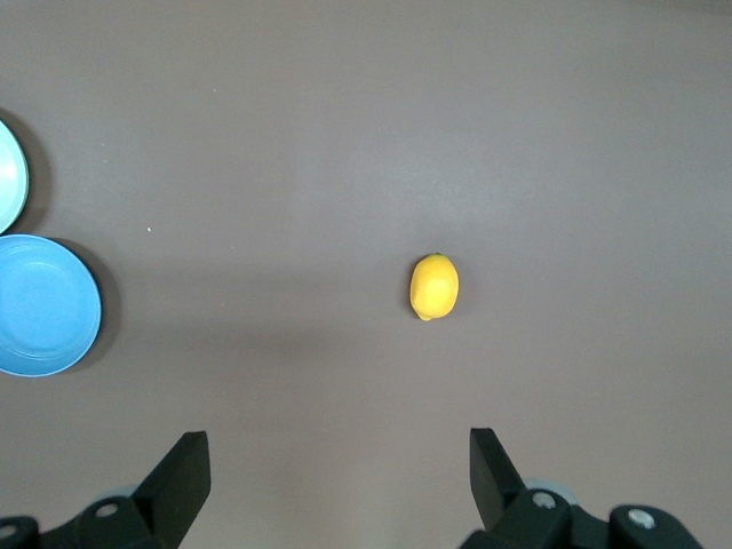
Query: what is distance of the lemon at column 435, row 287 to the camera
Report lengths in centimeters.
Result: 57.5 centimeters.
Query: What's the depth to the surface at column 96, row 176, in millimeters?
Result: 607 millimeters.
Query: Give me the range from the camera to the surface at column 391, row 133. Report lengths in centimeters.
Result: 60.7 centimeters.
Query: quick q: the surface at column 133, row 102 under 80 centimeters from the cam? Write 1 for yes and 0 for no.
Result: 1
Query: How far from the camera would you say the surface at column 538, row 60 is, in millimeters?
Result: 599 millimeters.
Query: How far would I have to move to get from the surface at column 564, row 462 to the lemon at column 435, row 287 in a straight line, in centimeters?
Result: 35.5 centimeters.
